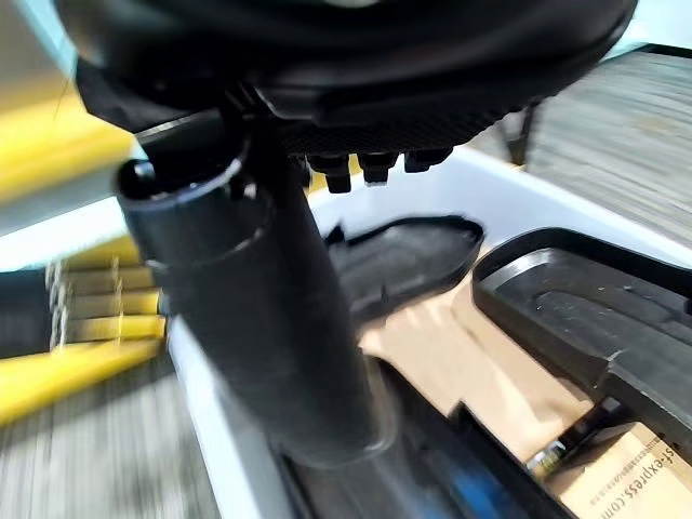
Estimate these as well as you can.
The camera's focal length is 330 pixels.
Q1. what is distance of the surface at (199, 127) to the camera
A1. Close to 4.9 cm.

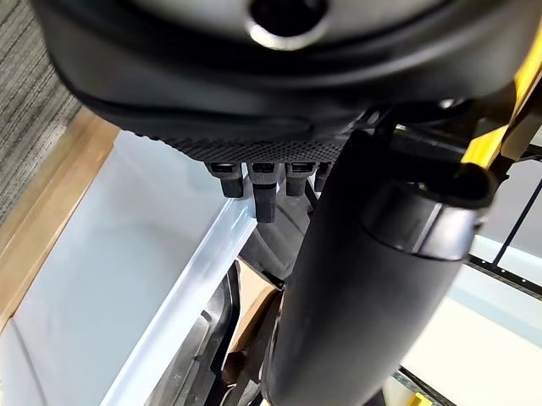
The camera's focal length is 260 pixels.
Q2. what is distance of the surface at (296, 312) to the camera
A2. Close to 7.4 cm.

